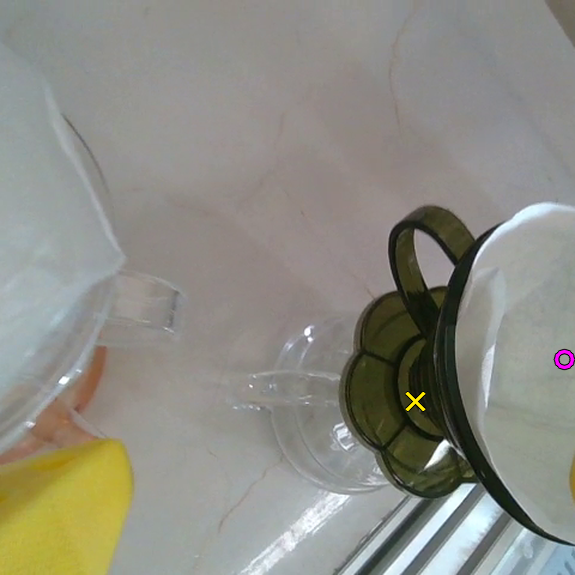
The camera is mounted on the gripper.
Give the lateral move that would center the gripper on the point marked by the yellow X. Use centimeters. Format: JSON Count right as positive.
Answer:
{"right_cm": 3.0}
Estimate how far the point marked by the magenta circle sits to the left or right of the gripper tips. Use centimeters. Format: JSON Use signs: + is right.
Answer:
{"right_cm": 8.5}
